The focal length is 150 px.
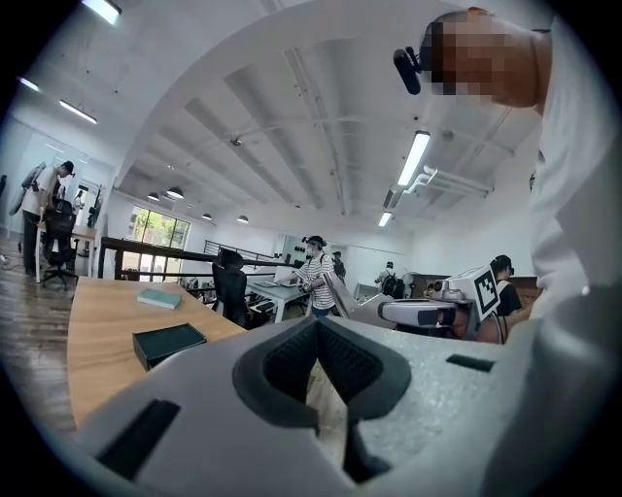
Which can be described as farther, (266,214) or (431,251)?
(266,214)

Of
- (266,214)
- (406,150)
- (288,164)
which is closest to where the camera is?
(406,150)

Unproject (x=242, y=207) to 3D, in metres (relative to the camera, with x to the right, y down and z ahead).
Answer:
(-3.173, -1.760, 6.183)

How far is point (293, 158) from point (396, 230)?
4523 mm

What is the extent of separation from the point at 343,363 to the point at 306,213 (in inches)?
240.41

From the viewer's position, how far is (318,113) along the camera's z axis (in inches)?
69.95

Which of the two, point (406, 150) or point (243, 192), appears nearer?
point (406, 150)

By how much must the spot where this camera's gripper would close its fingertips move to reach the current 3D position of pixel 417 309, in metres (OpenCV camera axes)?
(0.128, 0.029, 0.048)

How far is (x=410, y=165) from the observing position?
5.931 feet

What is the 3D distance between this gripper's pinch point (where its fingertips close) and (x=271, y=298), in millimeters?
1595

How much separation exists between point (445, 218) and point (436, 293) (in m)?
4.743

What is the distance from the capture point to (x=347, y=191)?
4.348 meters

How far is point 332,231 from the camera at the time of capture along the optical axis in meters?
5.812

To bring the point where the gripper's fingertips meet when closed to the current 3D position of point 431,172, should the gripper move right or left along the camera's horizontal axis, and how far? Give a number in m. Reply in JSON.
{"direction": "right", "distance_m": 1.742}

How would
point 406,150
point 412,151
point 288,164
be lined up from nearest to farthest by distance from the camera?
1. point 412,151
2. point 406,150
3. point 288,164

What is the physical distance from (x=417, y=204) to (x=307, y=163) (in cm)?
330.3

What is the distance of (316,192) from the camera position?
5.176 meters

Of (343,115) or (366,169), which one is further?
(366,169)

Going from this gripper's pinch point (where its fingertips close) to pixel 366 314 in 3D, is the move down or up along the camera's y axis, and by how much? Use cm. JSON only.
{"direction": "down", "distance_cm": 4.2}

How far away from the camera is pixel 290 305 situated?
134.46 inches

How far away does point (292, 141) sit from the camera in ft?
9.337

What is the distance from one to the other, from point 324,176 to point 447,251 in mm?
3966

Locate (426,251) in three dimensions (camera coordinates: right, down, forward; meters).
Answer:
(3.646, 0.193, 4.030)

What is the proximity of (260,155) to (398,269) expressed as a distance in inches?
237.32

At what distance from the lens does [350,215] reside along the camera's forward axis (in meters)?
5.774

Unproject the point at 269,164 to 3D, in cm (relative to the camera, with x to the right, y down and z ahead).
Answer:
(-126.5, -241.5, 393.2)

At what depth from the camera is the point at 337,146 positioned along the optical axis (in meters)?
2.643
